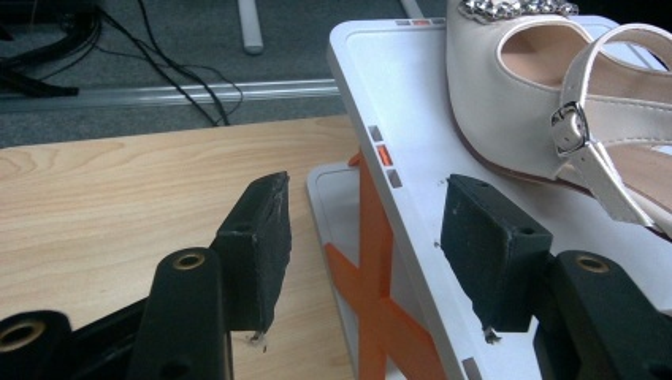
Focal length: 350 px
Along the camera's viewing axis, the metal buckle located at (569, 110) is 11.6 cm out.
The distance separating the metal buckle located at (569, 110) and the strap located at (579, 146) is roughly 1.3 cm.
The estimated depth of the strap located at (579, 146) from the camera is 11.3 cm.
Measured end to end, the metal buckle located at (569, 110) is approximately 1.6 cm.
